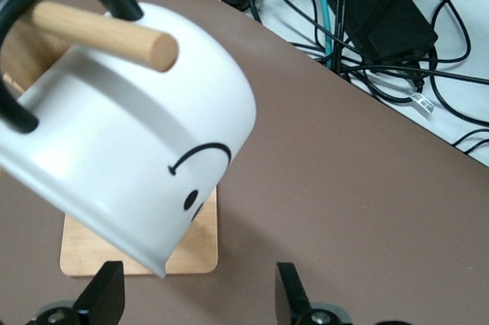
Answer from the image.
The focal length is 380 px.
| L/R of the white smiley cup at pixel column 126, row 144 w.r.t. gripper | left |
